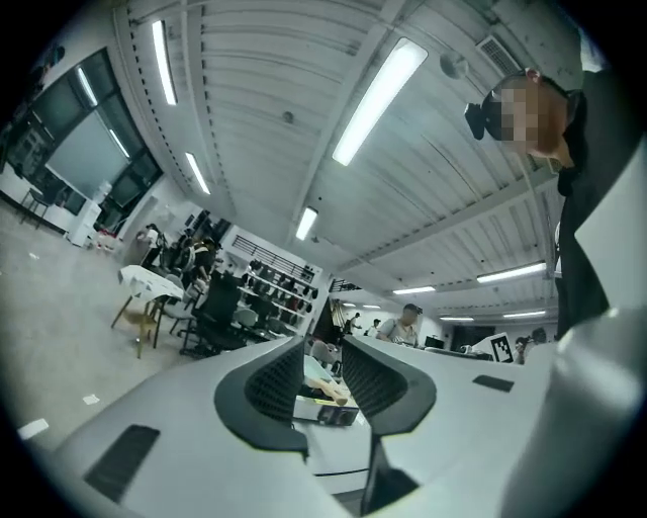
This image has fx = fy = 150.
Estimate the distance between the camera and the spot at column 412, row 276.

3.58 meters

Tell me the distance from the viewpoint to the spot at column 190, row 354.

1.49 meters

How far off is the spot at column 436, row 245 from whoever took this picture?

2.34 meters

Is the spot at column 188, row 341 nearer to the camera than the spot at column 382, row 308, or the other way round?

The spot at column 188, row 341

